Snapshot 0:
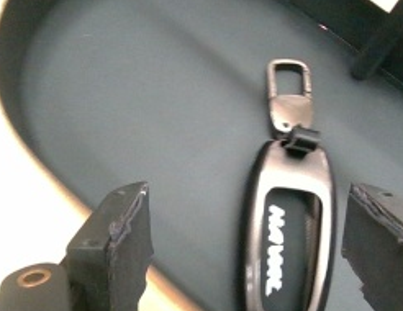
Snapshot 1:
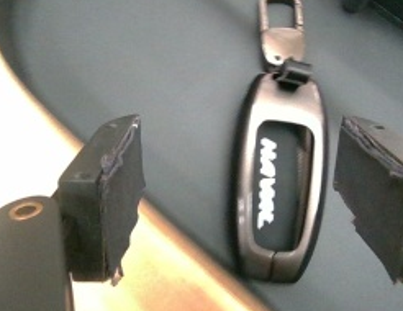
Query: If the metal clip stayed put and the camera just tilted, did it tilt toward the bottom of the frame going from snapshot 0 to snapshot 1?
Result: Yes.
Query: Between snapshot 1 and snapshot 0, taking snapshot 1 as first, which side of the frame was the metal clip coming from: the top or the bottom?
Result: The top.
